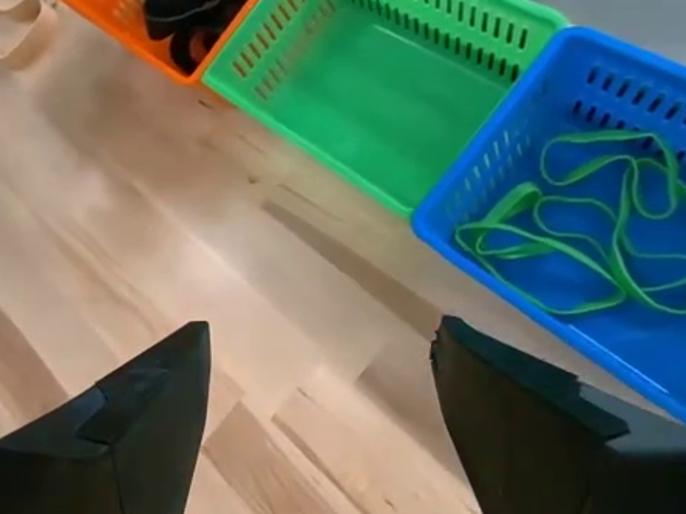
Along the gripper's forward direction, how far do the fingertips have left to the blue basket at <641, 223> in centimeters? No need to be exact. Answer in a sentence. In the pointing direction, the distance still to close between the jaws and the blue basket at <641, 223> is 13 centimeters.
L/R offset to the blue basket at <641, 223> from the tips in centimeters? No need to be exact. Answer in a sentence. To be in line with the blue basket at <641, 223>, the fingertips should slide 16 centimeters to the right.
